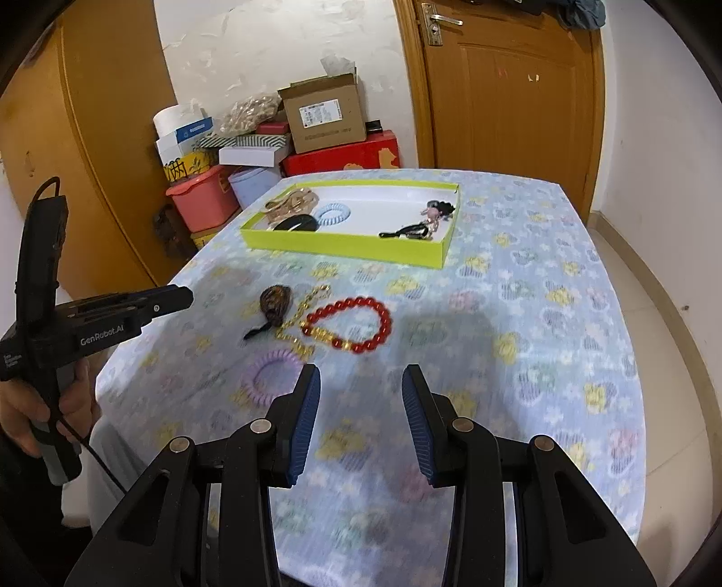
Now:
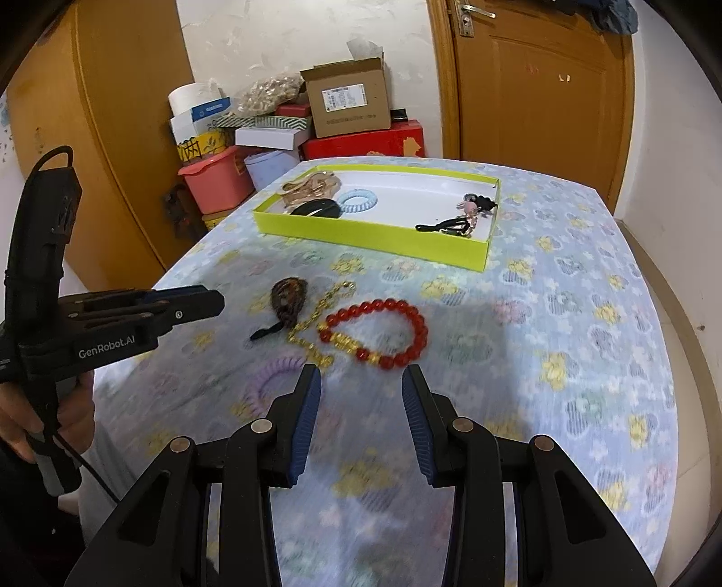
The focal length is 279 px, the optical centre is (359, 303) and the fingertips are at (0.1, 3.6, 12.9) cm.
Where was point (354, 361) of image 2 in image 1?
[331, 349]
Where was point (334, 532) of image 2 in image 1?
[319, 490]
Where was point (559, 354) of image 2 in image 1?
[510, 334]
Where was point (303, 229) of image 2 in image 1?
[285, 242]
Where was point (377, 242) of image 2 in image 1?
[350, 250]
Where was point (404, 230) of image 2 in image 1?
[373, 238]
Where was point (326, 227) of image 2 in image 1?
[305, 240]
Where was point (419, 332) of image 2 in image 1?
[384, 323]
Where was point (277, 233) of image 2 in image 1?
[263, 248]
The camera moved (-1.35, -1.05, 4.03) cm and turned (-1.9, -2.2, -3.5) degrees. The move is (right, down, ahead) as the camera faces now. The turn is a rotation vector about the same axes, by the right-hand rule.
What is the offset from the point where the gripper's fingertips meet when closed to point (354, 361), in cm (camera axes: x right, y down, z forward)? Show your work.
Same point in image 1: (331, 349)
Lens distortion: small
With the camera's turn undone = (331, 349) rotated by (1.9, 2.2, 3.5) degrees = (339, 338)
Disparity in y = 338 - 361 = -23 px
Pixels from centre = 338 - 303 = 35 px
Depth = (focal length × move down - pixels from centre × move ahead) / disparity = (279 × (-1.05) - 35 × 4.03) / (-23) = (-292.95 - 141.05) / (-23) = -434 / (-23) = 18.9 cm
Right of the camera = (x - centre x) × depth / focal length = (354 - 359) × 18.9 / 279 = -0.3 cm
Down from the camera = (y - centre y) × depth / focal length = (361 - 303) × 18.9 / 279 = 3.9 cm
Offset = (right, down, depth) - fingertips = (-0.3, 3.9, 18.9) - (0.1, 3.6, 12.9) = (-0.4, 0.3, 6.0) cm
Between the fingers? no
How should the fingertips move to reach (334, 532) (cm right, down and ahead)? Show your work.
Same point in image 1: (319, 490)
Lens distortion: too large to triangulate
Depth by eye ≈ 11.3 cm
Right of the camera ≈ -1.4 cm
Down from the camera ≈ 12.4 cm
Offset = (right, down, depth) - fingertips = (-1.4, 12.4, 11.3) - (0.1, 3.6, 12.9) = (-1.5, 8.8, -1.6) cm
Between the fingers? no
